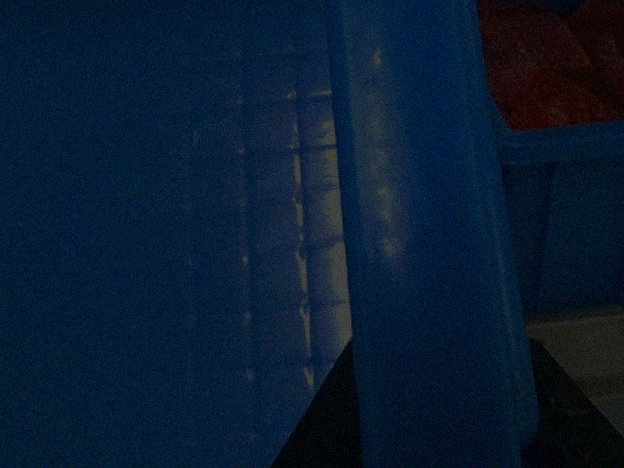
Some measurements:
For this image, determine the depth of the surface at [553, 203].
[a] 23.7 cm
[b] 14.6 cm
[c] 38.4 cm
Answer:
[c]
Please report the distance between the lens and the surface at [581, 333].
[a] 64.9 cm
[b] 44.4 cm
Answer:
[b]
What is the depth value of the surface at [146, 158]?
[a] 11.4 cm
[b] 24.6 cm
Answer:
[b]
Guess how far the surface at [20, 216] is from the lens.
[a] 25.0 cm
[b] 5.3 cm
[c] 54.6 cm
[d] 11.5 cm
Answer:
[a]
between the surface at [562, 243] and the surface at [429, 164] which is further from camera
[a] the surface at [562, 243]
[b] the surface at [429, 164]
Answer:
[a]
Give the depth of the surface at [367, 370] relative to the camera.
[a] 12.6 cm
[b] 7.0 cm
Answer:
[b]
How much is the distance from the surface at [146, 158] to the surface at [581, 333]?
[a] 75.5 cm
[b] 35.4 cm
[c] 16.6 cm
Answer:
[b]
